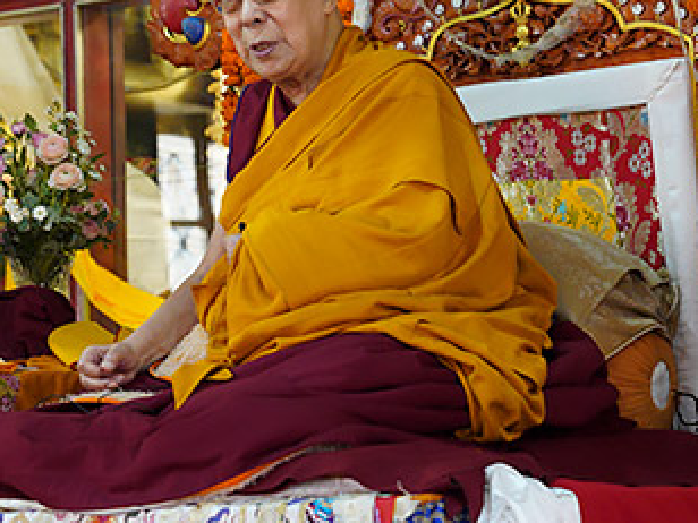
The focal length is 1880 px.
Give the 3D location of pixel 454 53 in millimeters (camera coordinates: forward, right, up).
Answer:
(4147, 230, 457)

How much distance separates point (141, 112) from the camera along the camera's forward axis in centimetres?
596

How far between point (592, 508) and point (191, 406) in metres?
0.71

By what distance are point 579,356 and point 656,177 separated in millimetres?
671

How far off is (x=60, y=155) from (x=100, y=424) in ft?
5.21

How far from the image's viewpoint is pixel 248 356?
3.36 meters

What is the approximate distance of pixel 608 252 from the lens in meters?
3.73

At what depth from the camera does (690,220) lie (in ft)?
12.6

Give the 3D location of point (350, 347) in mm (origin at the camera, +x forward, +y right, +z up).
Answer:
(3085, 1, -140)

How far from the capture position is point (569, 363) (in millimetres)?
3341

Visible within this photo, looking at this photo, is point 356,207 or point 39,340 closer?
point 356,207

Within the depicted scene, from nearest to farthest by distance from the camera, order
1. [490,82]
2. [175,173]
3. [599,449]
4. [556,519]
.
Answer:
[556,519] < [599,449] < [490,82] < [175,173]

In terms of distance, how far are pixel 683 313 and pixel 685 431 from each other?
0.25 meters

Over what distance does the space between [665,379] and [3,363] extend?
4.64 feet

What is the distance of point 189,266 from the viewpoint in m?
5.88

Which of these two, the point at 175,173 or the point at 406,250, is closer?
the point at 406,250

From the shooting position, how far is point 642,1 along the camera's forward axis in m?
3.95

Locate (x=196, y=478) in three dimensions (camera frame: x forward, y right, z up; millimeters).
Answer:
(2948, -239, -340)

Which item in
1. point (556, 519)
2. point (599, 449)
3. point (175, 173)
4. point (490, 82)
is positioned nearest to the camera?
point (556, 519)

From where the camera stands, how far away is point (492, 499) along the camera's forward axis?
2.68 m

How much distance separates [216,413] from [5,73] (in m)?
3.42

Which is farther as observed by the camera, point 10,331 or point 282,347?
point 10,331

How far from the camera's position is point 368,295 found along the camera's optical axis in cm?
320
